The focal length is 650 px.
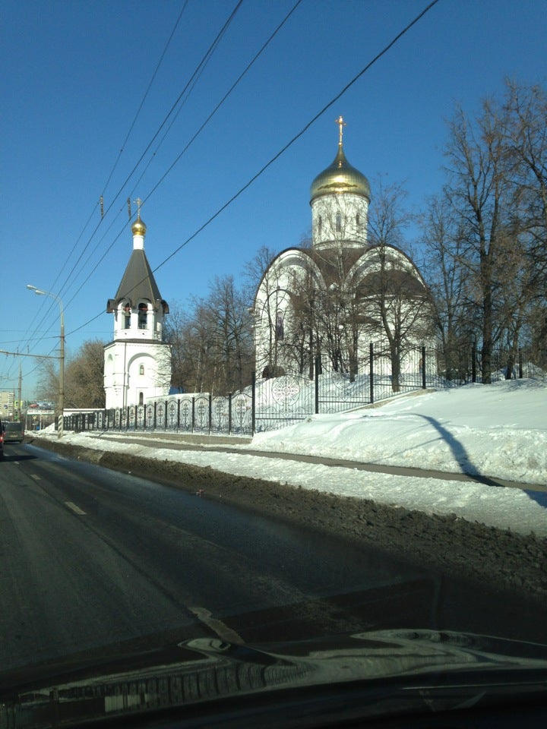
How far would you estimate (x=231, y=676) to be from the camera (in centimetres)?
303

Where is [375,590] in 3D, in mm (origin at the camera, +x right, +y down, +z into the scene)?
(925, 2047, 5922)

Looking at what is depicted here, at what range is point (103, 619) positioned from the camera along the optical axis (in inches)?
200

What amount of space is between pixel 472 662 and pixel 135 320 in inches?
2573

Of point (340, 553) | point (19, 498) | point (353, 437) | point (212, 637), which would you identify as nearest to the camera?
point (212, 637)

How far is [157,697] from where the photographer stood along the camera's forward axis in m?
2.82

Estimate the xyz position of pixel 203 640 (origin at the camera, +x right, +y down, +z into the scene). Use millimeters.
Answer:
(-408, 1622, 3840)

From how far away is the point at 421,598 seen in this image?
18.6ft

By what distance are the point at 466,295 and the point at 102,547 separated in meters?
21.9

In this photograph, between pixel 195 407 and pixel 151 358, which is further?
pixel 151 358

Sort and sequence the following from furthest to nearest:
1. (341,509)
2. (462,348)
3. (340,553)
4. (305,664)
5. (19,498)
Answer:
(462,348), (19,498), (341,509), (340,553), (305,664)

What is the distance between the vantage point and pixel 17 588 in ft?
19.9

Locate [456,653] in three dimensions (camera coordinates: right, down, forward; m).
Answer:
(0.98, 1.55, 3.50)

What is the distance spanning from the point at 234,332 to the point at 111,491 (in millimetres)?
38668

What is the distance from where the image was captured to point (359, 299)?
3338cm

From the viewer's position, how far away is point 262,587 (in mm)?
6059

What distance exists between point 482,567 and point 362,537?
1.95 metres

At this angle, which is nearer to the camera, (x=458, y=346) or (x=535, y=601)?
(x=535, y=601)

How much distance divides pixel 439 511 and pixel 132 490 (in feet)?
23.1

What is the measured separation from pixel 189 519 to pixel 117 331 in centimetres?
5915

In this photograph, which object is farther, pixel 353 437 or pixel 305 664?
pixel 353 437

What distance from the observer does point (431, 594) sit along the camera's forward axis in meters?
5.75

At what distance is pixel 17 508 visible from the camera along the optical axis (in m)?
11.5
